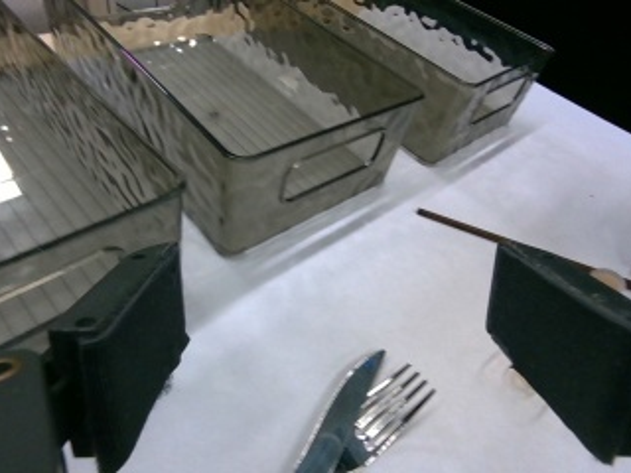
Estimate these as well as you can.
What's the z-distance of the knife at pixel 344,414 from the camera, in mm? 203
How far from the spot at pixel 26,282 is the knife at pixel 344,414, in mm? 145
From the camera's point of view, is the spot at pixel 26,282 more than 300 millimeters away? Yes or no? no
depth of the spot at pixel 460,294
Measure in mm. 275
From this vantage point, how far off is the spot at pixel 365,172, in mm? 297
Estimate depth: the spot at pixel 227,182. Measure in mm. 212
